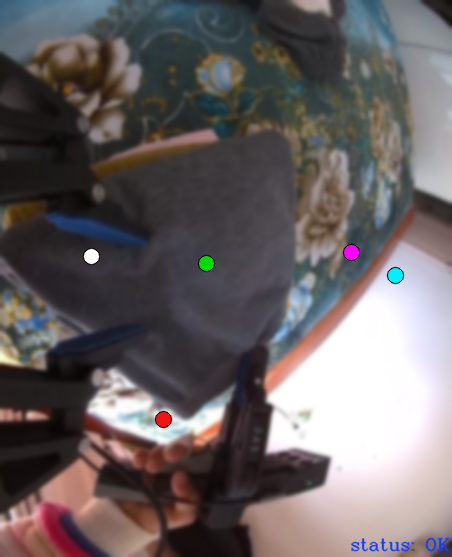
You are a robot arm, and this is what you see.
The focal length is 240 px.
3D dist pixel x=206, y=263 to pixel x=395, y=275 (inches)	99
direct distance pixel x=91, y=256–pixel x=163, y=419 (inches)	20
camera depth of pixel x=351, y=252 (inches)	27
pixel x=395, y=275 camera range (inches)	77
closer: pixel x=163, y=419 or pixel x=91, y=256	pixel x=91, y=256
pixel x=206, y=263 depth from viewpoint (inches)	6
